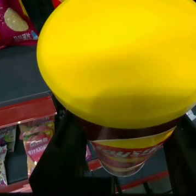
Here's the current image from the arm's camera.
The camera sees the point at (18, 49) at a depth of 17.1 in.
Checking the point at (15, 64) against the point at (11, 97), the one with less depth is the point at (11, 97).
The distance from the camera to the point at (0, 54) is 16.9 in.
